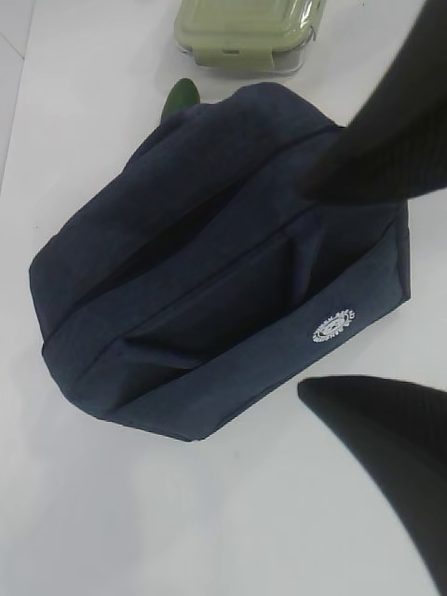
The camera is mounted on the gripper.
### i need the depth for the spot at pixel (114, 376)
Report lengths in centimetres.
25.2 cm

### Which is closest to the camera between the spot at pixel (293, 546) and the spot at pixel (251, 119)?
the spot at pixel (251, 119)

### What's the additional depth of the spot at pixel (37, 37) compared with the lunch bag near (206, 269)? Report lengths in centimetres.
42.5 cm

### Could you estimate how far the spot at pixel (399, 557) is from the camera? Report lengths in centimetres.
32.0 cm

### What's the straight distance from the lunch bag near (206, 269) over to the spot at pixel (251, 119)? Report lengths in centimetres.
9.5 cm

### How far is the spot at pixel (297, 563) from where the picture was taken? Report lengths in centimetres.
34.1 cm

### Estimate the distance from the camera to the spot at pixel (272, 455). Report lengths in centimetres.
37.0 cm

